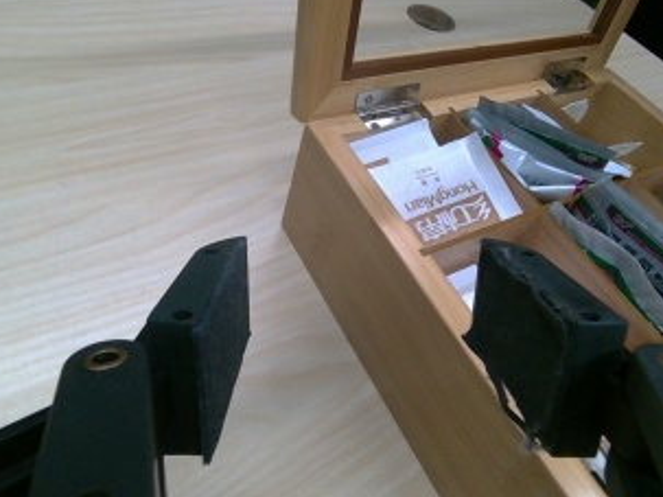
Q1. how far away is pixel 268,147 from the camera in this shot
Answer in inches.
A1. approximately 12.0 in

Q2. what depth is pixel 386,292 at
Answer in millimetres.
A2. approximately 193 mm

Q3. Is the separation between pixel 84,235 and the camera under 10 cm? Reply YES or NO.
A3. NO

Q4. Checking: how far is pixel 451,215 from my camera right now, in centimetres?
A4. approximately 21.2 cm

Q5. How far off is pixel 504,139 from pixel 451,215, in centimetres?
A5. approximately 5.8 cm

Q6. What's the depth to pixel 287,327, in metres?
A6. approximately 0.232 m

